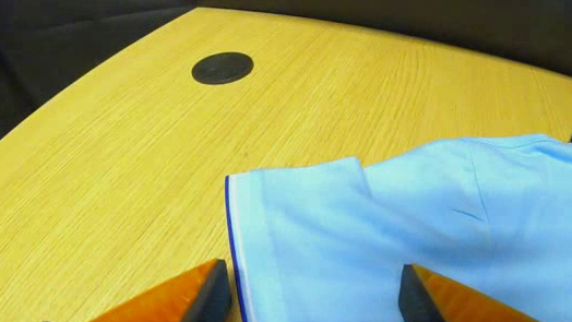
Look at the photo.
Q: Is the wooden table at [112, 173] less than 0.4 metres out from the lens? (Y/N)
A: Y
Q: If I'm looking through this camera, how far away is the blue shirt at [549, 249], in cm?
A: 14
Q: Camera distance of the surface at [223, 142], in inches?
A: 8
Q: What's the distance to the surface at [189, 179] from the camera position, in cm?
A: 18
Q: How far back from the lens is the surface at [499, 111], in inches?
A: 8
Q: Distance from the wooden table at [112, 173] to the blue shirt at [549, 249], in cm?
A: 25
